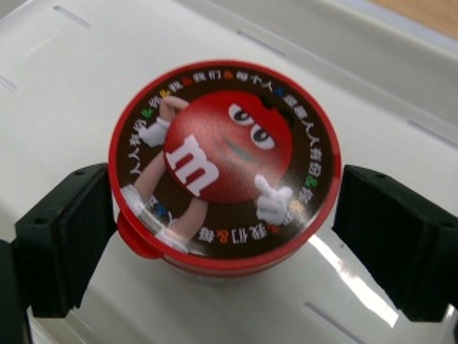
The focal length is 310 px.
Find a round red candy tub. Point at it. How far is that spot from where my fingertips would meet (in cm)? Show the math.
Where the fingertips would meet: pixel (221, 190), depth ≈ 11.2 cm
Round red candy tub: pixel (223, 168), depth ≈ 8.2 cm
Forward = object depth − fingertip depth = 8.2 − 11.2 = -3.0 cm
Right of the fingertips ≈ -0.2 cm
Down from the fingertips ≈ -0.7 cm
Straight-line distance = √(forward² + right² + down²) = √((-3.0)² + (-0.2)² + (-0.7)²) = 3.1 cm
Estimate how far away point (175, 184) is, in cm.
8.2
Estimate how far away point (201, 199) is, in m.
0.080
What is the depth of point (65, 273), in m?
0.068
